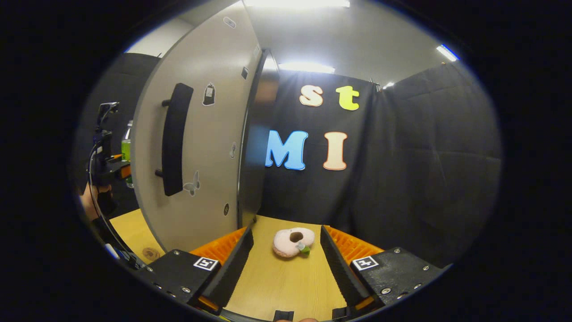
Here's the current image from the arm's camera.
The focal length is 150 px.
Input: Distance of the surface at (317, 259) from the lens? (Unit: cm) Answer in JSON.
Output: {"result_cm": 47.8}
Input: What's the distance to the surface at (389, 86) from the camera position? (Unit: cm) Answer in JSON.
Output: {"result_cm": 69.9}
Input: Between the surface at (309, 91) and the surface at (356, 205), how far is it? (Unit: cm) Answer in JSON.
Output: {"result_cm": 100.9}
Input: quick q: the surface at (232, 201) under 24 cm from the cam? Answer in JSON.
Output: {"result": false}
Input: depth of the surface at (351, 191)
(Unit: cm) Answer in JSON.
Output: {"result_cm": 89.8}
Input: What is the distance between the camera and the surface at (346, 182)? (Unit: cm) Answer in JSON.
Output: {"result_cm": 90.5}
